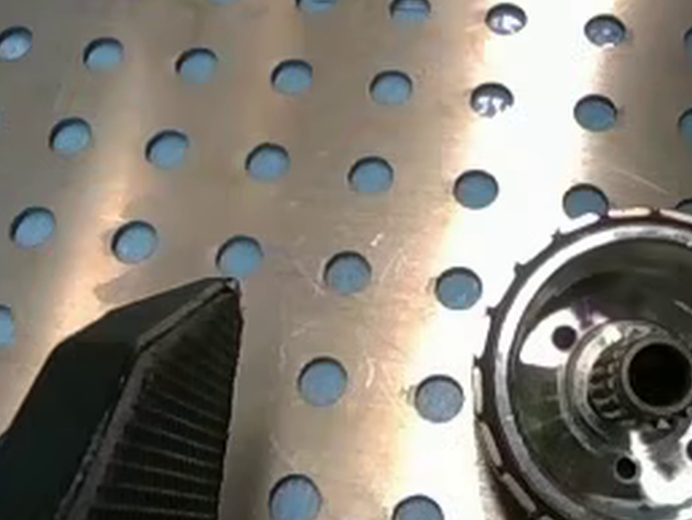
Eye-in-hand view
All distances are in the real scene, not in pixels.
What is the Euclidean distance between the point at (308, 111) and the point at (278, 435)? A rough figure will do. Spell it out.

Five centimetres.

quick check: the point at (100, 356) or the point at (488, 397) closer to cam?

The point at (100, 356).

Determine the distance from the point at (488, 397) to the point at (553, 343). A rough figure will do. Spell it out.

One centimetre.

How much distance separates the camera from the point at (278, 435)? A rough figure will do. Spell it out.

Thirteen centimetres.

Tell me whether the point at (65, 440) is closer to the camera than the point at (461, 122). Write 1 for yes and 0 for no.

1

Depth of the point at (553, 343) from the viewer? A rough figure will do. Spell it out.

Twelve centimetres.

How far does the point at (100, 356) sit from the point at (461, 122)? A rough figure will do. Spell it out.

Eight centimetres.

